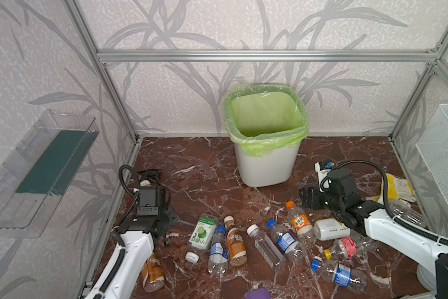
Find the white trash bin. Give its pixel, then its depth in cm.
(269, 169), 103.5 cm
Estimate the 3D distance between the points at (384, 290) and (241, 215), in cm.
50.6
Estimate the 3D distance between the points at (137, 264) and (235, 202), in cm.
52.1
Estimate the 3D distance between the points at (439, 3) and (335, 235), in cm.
80.3
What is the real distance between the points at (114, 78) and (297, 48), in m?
0.697
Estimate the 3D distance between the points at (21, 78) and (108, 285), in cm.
57.8
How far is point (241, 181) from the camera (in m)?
1.059
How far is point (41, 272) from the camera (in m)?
0.741
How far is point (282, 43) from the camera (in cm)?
96.3
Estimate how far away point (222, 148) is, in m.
1.198
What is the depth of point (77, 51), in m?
0.897
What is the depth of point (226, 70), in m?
1.043
